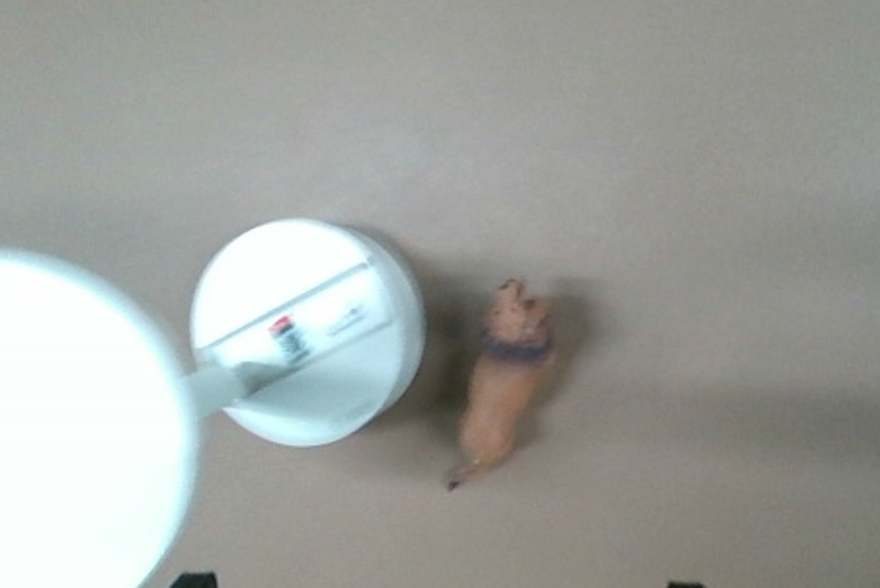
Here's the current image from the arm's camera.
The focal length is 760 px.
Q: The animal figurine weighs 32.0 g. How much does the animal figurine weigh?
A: 32.0 g
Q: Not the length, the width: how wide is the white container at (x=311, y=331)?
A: I'd estimate 12.6 cm.
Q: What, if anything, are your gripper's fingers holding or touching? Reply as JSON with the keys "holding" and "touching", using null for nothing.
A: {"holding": null, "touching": null}
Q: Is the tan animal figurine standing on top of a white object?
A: No, it's beside one.
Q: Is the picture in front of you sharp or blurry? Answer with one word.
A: Blurry
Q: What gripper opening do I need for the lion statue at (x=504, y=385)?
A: About 3.3 cm.
